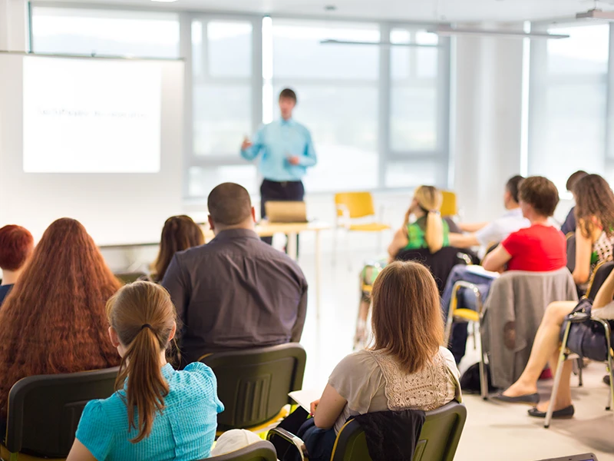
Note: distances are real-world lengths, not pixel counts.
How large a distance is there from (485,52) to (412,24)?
3.37ft

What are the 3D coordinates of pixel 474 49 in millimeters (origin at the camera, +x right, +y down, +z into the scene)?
(2227, -2400, 9875)

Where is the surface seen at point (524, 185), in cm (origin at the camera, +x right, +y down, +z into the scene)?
(117, -24, 399)

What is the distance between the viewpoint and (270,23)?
350 inches

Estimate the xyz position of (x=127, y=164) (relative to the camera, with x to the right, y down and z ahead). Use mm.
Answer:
(-1441, -532, 5953)

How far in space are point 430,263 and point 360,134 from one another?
5227 millimetres

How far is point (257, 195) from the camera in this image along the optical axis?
9055 millimetres

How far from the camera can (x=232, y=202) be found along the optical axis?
117 inches

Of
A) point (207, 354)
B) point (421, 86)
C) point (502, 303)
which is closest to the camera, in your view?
point (207, 354)

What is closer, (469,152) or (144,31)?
(144,31)

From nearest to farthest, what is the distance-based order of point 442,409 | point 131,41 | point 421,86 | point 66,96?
point 442,409
point 66,96
point 131,41
point 421,86

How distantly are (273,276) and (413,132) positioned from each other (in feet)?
24.5

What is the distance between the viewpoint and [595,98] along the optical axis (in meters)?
8.93

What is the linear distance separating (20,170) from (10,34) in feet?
6.54

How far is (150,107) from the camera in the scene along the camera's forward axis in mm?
5977

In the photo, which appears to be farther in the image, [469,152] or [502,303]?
[469,152]

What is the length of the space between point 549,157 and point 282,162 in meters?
4.24

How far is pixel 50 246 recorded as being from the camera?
98.0 inches

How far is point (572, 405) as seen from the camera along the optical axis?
400cm

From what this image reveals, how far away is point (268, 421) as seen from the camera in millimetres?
2816

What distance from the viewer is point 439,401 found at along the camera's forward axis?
2092 mm

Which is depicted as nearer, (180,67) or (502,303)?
(502,303)

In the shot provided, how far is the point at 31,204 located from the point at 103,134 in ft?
2.53
